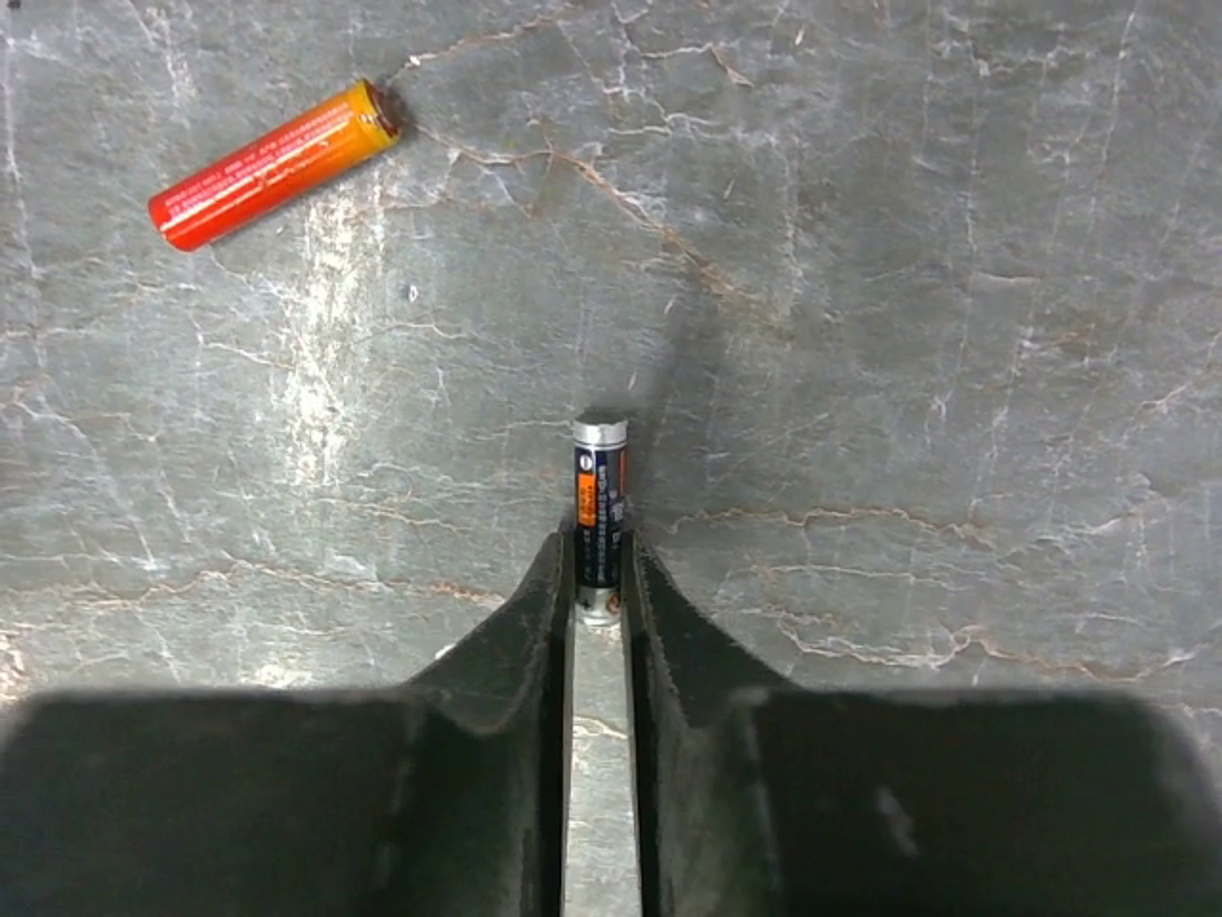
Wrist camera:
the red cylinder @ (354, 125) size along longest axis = 0.044 m
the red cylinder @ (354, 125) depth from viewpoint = 0.117 m
